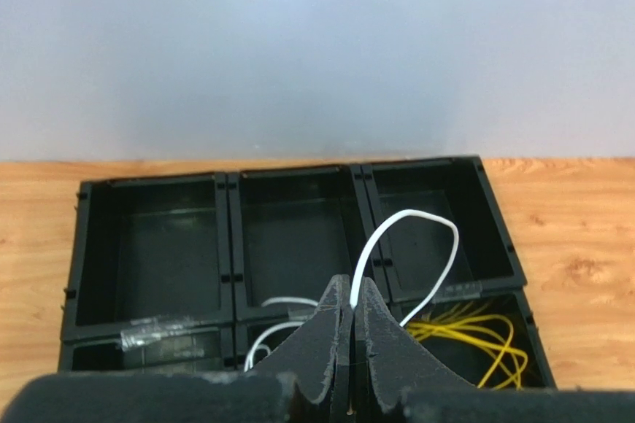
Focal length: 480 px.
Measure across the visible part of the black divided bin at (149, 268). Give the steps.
True size ≈ 11.7 cm
Opposite edges: (72, 261), (229, 251)
Size in the image = sqrt((229 - 72)^2 + (261 - 251)^2) = 157 px
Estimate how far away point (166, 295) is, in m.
0.437
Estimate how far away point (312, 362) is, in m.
0.083
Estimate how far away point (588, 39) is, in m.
0.425
